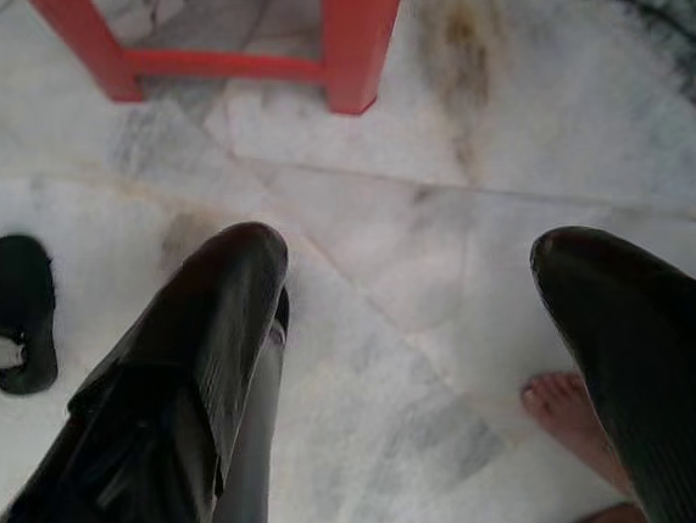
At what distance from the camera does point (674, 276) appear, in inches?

3.0 inches

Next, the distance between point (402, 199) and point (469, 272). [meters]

0.134 meters

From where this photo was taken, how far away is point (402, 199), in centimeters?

64.4 centimeters

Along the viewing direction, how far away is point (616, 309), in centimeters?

8.0 centimeters

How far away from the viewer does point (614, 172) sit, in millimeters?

678 millimeters

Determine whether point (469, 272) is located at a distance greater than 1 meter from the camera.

no

